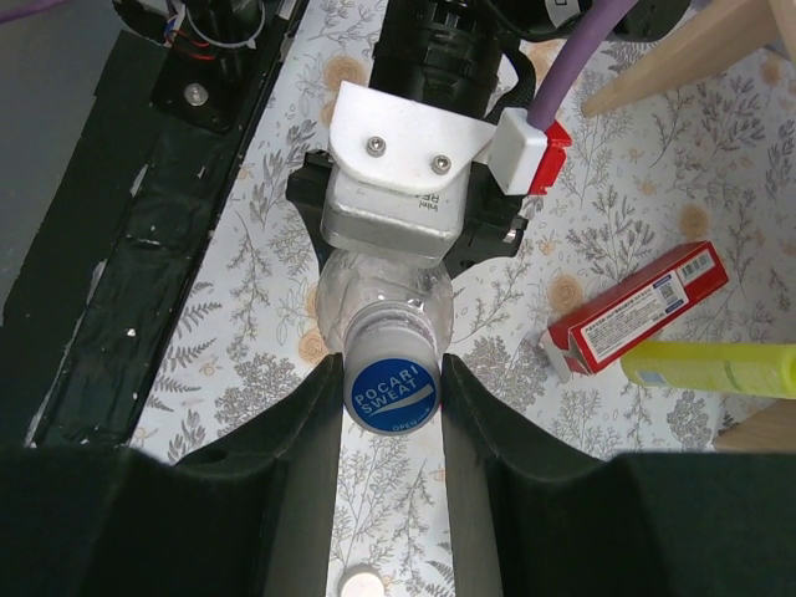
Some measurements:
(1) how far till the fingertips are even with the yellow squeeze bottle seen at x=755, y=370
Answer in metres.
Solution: 0.114 m.
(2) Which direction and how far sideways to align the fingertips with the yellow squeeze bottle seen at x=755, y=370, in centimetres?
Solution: 26.7 cm to the right.
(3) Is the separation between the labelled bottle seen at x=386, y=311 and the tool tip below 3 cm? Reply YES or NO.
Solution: YES.
